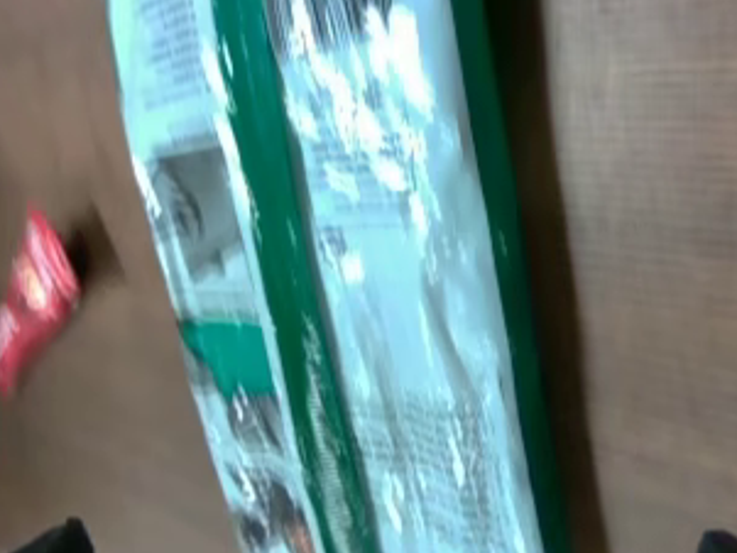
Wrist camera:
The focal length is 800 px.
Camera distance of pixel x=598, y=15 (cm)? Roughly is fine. approx. 14 centimetres
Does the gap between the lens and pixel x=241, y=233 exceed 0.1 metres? yes
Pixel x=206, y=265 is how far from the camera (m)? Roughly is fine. approx. 0.22 metres
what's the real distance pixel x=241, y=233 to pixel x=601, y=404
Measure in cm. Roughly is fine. approx. 10 centimetres
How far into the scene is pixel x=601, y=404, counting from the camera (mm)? approx. 163 millimetres
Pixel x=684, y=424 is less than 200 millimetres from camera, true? yes
